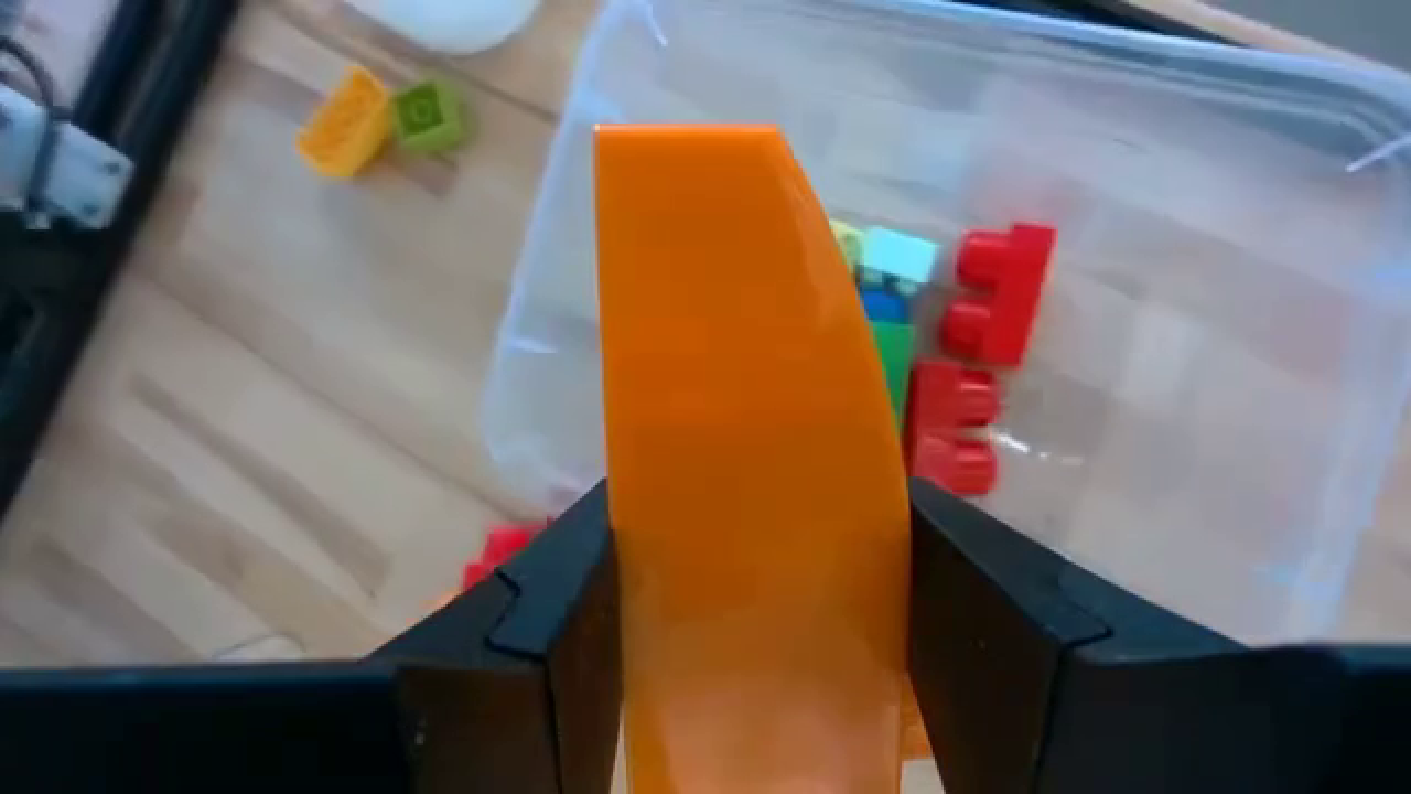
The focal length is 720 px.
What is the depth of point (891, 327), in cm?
32.7
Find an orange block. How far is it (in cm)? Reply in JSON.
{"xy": [746, 398], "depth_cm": 8.5}
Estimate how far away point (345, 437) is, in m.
0.435
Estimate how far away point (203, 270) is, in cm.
46.8
